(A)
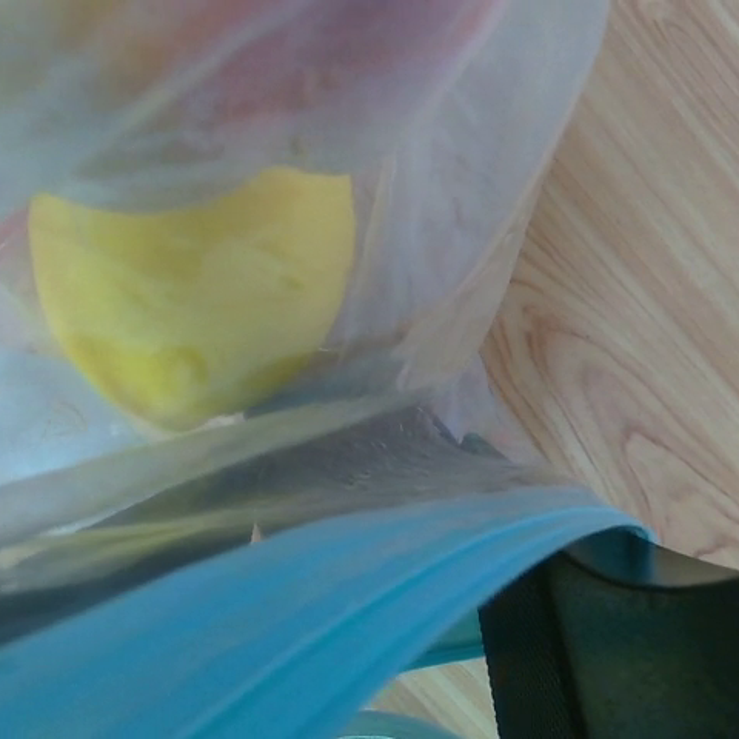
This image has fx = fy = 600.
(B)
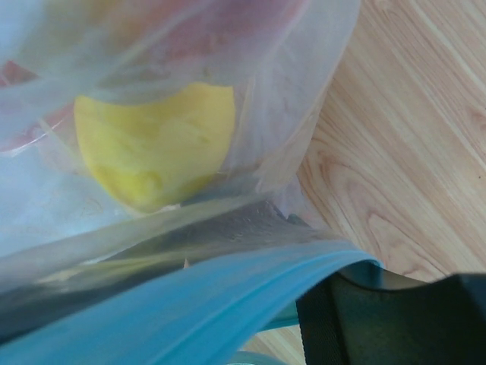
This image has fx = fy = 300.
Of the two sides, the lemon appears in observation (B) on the left.
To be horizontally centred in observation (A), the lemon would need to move right.
